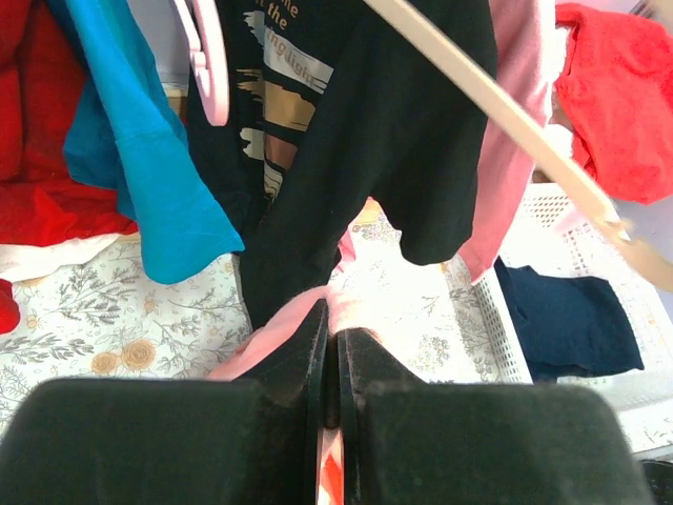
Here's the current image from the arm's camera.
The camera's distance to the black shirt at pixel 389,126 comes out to 295 millimeters.
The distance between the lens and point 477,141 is 293 millimeters.
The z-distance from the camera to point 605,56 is 699 millimeters.
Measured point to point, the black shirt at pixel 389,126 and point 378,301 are 364 millimeters apart.
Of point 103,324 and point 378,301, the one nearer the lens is point 103,324.
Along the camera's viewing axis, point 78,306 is 531 millimeters out.
